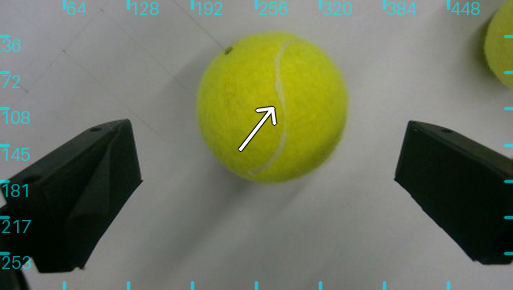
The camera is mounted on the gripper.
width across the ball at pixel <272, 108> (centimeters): 6
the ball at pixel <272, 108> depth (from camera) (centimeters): 9
